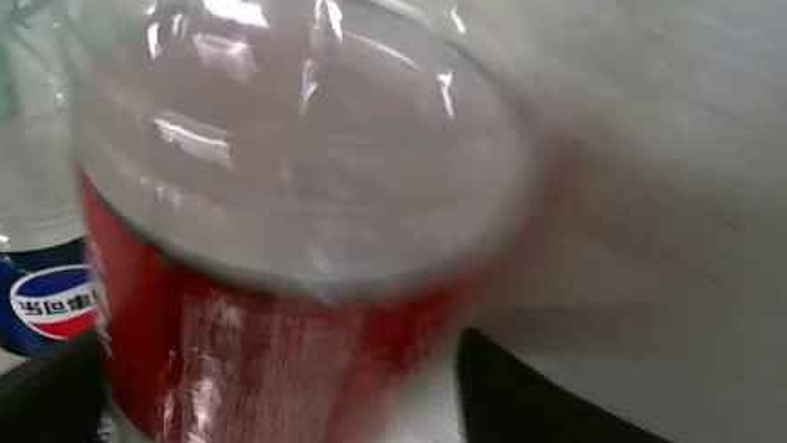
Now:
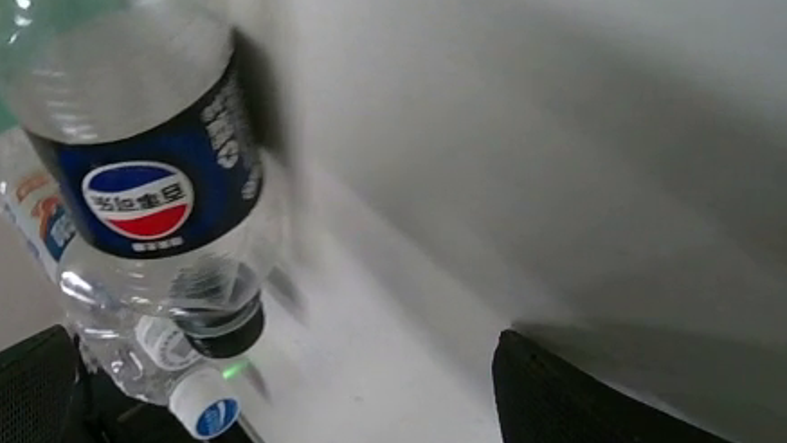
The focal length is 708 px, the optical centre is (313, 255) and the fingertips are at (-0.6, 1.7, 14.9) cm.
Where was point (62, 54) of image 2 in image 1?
out of view
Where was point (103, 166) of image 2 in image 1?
[35, 272]
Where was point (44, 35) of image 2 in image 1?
out of view
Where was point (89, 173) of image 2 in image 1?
[19, 279]
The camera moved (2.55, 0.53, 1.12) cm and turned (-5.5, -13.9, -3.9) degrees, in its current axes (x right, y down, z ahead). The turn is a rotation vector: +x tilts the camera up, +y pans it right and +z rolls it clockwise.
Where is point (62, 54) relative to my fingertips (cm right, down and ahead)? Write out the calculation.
Match in image 1: out of view, so can't triangulate
Depth ~ 14.5 cm
Right of the camera = (x - centre x) * depth / focal length = (62 - 313) * 14.5 / 708 = -5.1 cm
Down from the camera = (y - centre y) * depth / focal length = (54 - 255) * 14.5 / 708 = -4.1 cm
Offset = (right, down, depth) - fingertips = (-5.1, -4.1, 14.5) - (-0.6, 1.7, 14.9) = (-4.5, -5.8, -0.4) cm
Between the fingers? no
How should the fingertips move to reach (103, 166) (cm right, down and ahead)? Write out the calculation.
Match in image 1: (35, 272)
Lens distortion: small
With the camera's turn undone = (35, 272) rotated by (5.5, 13.9, 3.9) degrees = (220, 192)
Parallax in x = 220 - 103 = 117 px
Pixels from centre = 220 - 313 = -93 px
Depth = (focal length * move right - pixels from centre * move ahead) / parallax = (708 * 2.55 - (-93) * 1.12) / 117 = (1805.4 - (-104.16)) / 117 = 1909.56 / 117 = 16.3 cm
Right of the camera = (x - centre x) * depth / focal length = (103 - 313) * 16.3 / 708 = -4.8 cm
Down from the camera = (y - centre y) * depth / focal length = (166 - 255) * 16.3 / 708 = -2.0 cm
Offset = (right, down, depth) - fingertips = (-4.8, -2.0, 16.3) - (-0.6, 1.7, 14.9) = (-4.2, -3.7, 1.4) cm
Between the fingers? no
